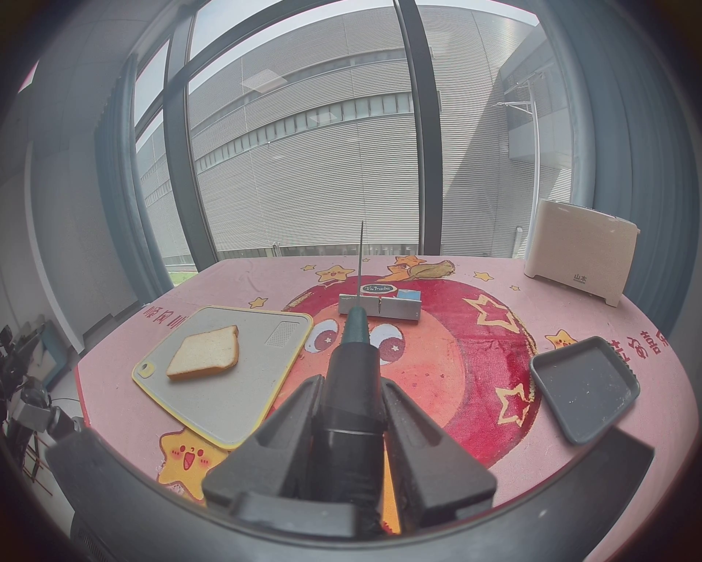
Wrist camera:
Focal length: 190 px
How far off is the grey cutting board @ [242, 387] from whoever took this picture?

16.9 cm

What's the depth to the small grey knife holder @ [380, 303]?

25.5 cm

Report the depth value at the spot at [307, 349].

22.0 cm

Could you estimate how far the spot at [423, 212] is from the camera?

63.9 cm

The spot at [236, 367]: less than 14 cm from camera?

nope

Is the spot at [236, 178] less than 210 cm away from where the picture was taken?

yep

